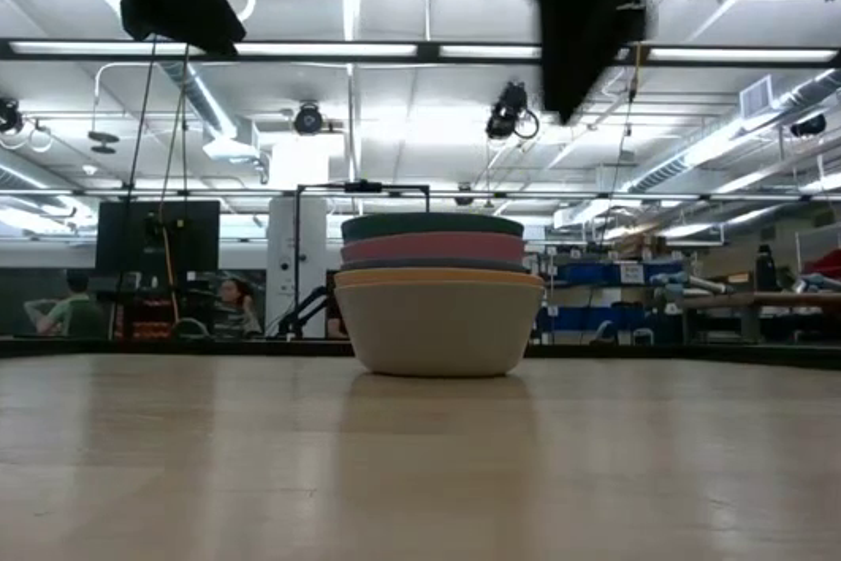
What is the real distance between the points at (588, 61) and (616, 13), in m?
0.071
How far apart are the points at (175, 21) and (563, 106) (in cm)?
33.0
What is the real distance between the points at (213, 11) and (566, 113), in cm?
27.5
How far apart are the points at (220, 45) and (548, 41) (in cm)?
29.0
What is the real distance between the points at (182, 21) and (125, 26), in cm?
6.7
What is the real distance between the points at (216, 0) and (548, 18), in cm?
25.4
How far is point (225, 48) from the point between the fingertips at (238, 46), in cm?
2.2
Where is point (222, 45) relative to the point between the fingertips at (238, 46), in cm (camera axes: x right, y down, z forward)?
-1.7, -0.8, 1.4
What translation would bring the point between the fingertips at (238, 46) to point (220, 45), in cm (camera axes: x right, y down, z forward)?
-1.9, -0.7, 1.4
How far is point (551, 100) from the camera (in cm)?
30.1
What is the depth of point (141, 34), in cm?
46.8
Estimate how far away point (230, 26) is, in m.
0.410
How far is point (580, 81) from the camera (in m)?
0.327
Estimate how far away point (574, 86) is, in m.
0.329
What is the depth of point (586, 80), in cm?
32.5
